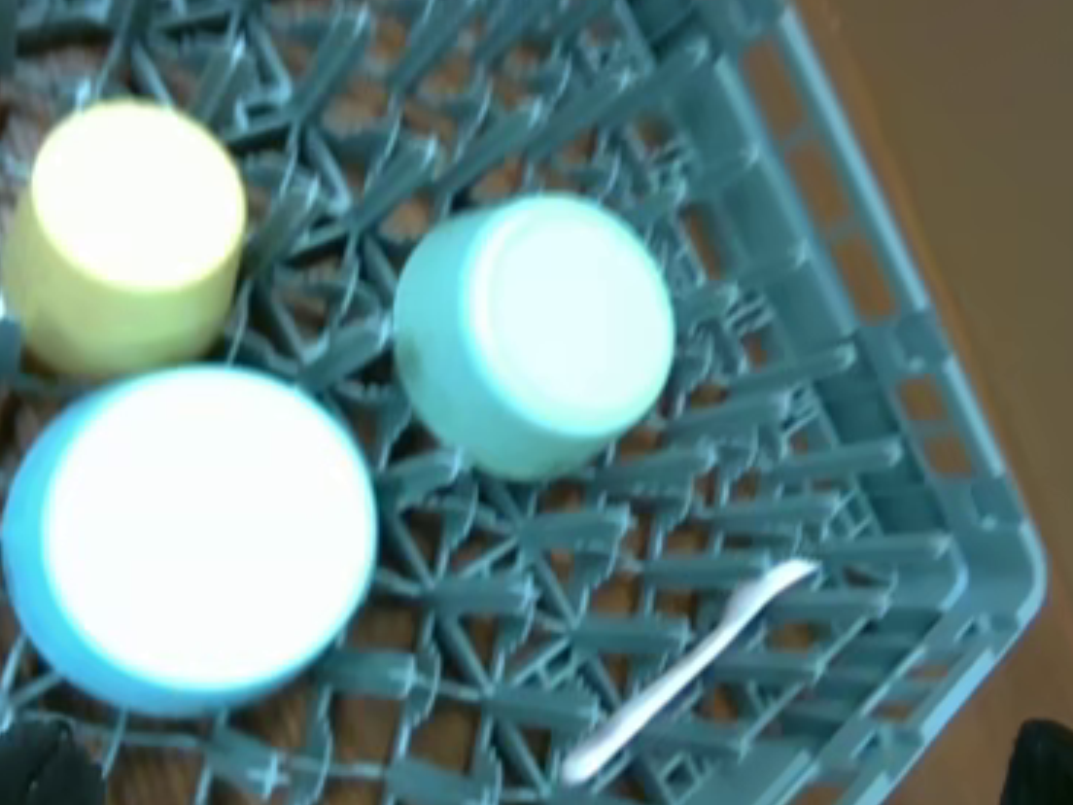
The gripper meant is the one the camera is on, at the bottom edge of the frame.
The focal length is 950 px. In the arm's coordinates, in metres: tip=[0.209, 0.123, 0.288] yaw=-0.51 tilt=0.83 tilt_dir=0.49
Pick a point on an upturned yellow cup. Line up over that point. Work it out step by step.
Upturned yellow cup: at (132, 237)
Going straight down, the gripper lands at: (176, 679)
Gap right in the image ≈ -0.026 m
Gap up in the image ≈ 0.126 m
Image right, in the arm's axes = (cos(yaw), sin(yaw)) = (cos(-0.51), sin(-0.51)) = (0.873, -0.488)
Image up, in the arm's axes = (-sin(yaw), cos(yaw)) = (0.488, 0.873)
Move = gap right * image right + gap up * image up = -0.026 * (0.873, -0.488) + 0.126 * (0.488, 0.873) = (0.039, 0.123) m
New position = tip + move = (0.209, 0.123) + (0.039, 0.123) = (0.248, 0.246) m
Distance to move = sqrt(0.039^2 + 0.123^2) = 0.129 m
Lined up before moving (within 0.02 m)? 0.129 >= 0.02, so no
